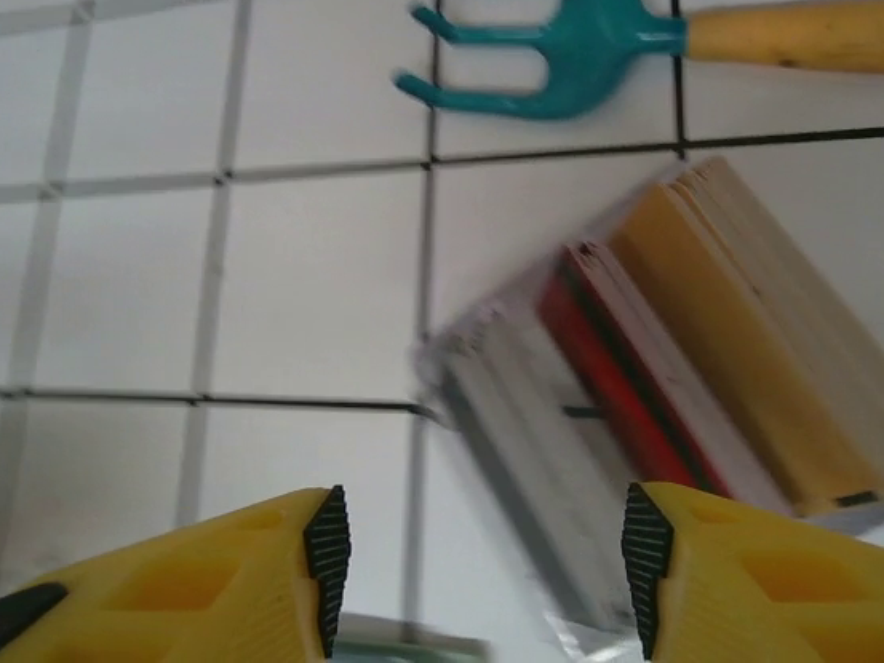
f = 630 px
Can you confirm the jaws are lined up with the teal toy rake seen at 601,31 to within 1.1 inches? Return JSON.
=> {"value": false}
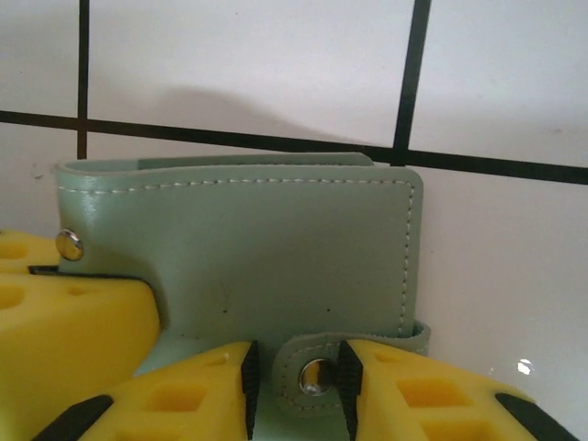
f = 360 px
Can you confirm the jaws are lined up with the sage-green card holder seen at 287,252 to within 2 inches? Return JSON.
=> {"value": true}
